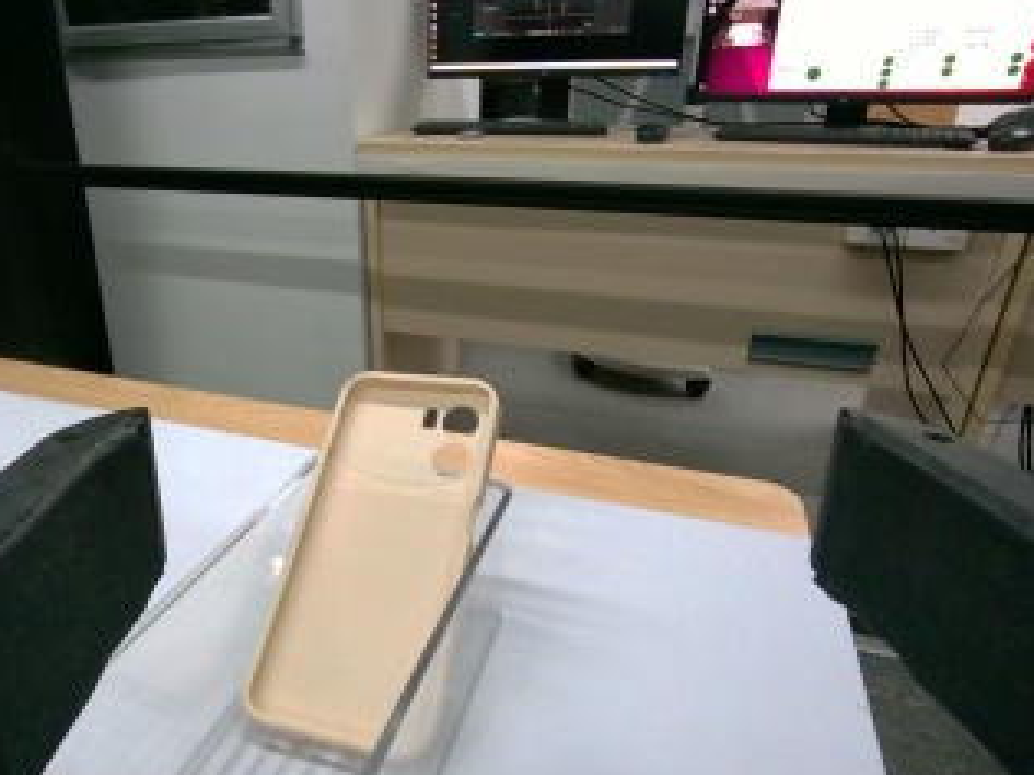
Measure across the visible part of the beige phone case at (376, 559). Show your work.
Physical span: about 16.5 cm
Endpoints: (319, 736), (435, 380)
Span in pixels = sqrt((435 - 319)^2 + (736 - 380)^2) = 374 px
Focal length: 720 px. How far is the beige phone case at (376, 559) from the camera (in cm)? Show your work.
Depth = focal length * physical span / span in pixels = 720 * 16.5 / 374 = 31.8 cm
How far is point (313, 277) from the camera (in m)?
1.635
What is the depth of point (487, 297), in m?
1.532
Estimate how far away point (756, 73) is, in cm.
148.8
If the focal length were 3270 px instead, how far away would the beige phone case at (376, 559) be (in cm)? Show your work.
Depth = focal length * physical span / span in pixels = 3270 * 16.5 / 374 = 144.3 cm
